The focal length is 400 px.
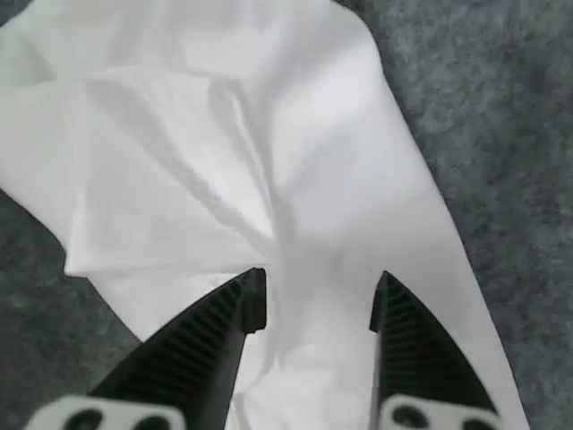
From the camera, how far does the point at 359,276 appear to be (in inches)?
6.22

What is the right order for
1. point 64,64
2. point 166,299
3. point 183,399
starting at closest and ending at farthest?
point 183,399, point 64,64, point 166,299

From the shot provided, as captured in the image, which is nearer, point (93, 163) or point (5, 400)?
point (93, 163)

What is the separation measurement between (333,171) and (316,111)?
0.022 meters

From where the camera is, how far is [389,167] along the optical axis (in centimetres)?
15.0

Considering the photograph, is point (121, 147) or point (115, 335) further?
point (115, 335)

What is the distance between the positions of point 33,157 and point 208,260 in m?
0.071

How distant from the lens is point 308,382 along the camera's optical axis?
0.176m

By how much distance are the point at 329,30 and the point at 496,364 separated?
153 mm

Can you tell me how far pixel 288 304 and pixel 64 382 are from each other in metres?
0.105

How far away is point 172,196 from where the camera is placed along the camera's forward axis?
14.4cm

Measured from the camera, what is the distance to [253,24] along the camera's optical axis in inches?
5.23

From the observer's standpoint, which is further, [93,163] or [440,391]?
[93,163]

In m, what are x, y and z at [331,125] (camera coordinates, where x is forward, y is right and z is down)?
(0.144, 0.013, -0.032)

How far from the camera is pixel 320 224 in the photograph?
0.491 ft

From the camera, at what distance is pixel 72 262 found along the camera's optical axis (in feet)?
0.503

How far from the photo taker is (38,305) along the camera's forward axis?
0.164 meters

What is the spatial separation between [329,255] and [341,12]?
0.279 ft

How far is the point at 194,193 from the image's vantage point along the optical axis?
143 millimetres

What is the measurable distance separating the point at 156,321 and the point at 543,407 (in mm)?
185

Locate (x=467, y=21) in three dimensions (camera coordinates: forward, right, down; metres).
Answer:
(0.136, 0.058, -0.065)

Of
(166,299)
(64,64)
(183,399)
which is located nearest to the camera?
(183,399)

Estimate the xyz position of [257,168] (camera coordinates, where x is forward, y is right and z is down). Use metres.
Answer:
(0.146, -0.014, -0.017)
